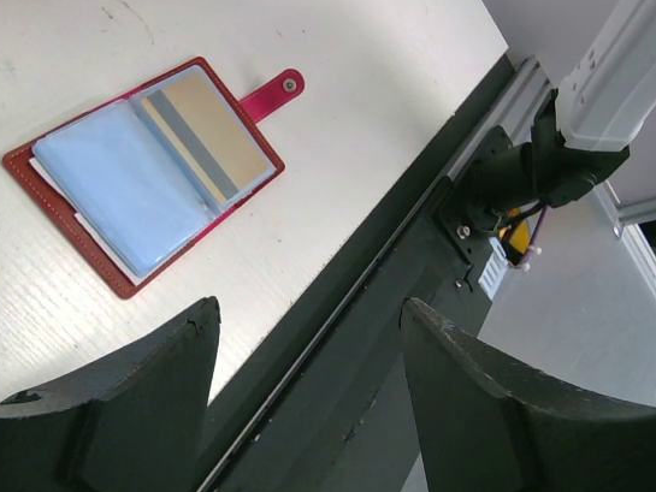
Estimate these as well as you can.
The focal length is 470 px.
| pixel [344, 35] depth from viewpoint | 45.1 cm |
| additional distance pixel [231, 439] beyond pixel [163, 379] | 20.4 cm |
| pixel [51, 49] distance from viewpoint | 27.9 cm |
